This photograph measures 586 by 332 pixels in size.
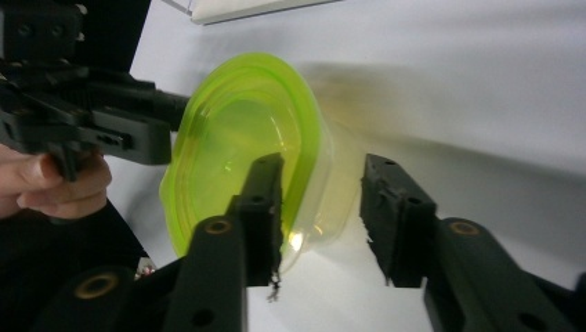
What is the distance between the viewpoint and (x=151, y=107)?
199mm

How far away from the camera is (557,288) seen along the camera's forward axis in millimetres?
58

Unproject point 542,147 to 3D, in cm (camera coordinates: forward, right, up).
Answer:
(10.7, 9.0, 0.7)

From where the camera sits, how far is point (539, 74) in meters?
0.11

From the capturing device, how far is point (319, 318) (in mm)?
157

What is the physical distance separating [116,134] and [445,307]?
0.15 meters

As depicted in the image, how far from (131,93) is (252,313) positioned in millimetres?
164

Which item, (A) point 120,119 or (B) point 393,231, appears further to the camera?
(A) point 120,119

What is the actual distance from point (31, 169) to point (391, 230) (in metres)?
0.20

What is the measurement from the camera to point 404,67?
15.0 centimetres

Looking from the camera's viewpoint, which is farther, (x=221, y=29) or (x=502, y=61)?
(x=221, y=29)

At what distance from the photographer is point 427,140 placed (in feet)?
0.44

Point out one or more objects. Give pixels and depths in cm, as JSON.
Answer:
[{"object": "lid", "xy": [228, 125], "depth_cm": 15.1}]

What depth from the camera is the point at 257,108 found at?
0.14 m

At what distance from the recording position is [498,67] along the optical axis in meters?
0.12

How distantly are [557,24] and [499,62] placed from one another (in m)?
0.02

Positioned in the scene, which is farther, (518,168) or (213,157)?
(213,157)

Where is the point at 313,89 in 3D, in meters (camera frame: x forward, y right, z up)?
(0.192, 0.013, 0.049)
